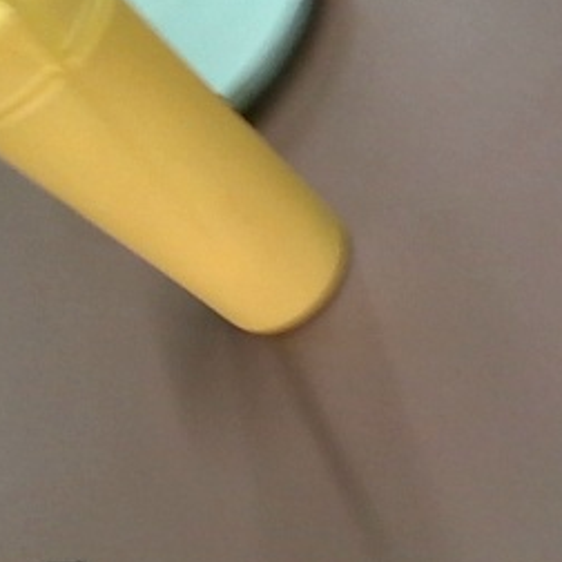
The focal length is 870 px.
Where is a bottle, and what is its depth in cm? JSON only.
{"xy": [12, 36], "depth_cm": 22.4}
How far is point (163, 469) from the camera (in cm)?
34.0
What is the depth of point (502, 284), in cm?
31.0
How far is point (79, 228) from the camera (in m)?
0.444
